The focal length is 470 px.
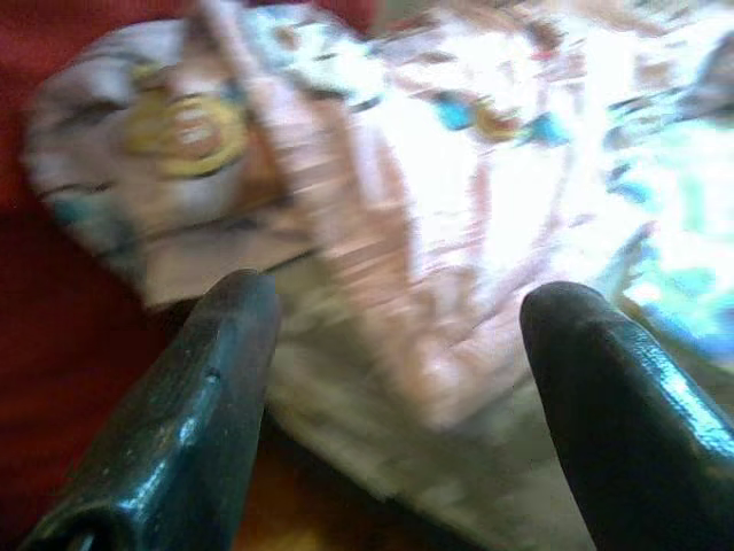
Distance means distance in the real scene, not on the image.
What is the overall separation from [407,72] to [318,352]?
31.8 centimetres

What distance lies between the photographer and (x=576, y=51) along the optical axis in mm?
577

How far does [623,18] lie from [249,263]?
0.819 metres

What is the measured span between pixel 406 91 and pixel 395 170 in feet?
0.466

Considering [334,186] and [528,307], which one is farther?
[334,186]

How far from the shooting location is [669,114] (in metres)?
0.516

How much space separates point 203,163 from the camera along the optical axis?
0.361m

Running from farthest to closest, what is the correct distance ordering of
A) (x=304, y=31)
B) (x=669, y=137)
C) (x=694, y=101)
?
(x=694, y=101), (x=669, y=137), (x=304, y=31)

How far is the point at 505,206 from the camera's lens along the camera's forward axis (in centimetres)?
41.0

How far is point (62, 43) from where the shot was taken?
434mm

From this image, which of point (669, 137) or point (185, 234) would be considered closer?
point (185, 234)

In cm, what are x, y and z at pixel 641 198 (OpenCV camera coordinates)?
(26.2, -7.5, 44.2)

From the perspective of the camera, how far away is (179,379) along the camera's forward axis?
0.205 ft

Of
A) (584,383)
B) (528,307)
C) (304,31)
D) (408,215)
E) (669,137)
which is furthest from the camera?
(669,137)

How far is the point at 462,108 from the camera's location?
49.0 cm

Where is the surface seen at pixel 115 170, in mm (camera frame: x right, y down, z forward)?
(-233, -97, 427)

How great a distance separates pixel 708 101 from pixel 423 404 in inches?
23.49

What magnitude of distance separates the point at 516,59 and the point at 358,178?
1.162 feet

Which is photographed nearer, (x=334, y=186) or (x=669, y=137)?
(x=334, y=186)

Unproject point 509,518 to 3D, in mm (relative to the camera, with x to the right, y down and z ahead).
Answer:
(127, 218, 417)

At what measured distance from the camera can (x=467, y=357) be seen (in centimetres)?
33.7

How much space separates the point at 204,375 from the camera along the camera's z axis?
0.063 m

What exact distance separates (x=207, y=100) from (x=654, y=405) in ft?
1.286
